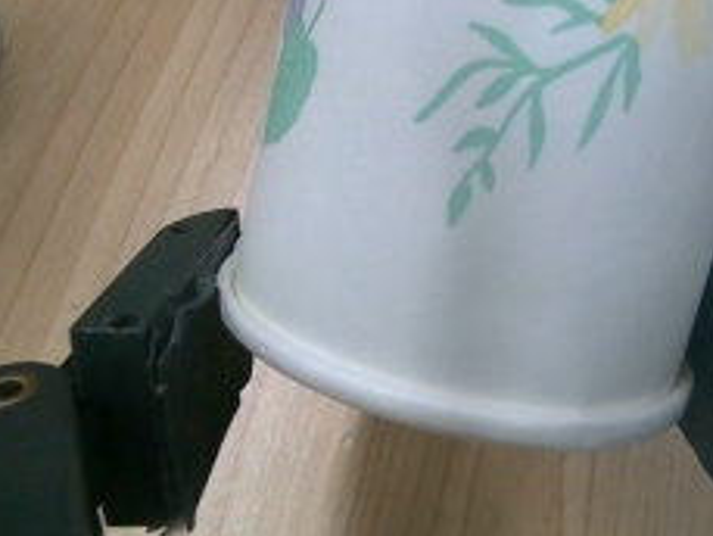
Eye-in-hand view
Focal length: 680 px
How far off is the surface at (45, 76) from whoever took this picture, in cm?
Roughly 19.1 centimetres.
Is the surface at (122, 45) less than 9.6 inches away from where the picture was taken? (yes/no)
Yes.
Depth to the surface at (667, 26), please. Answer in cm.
About 6.0 centimetres from the camera.
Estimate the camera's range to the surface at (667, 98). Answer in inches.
About 2.4 inches from the camera.
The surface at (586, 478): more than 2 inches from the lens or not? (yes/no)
Yes.
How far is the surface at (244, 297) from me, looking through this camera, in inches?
Approximately 3.1 inches.
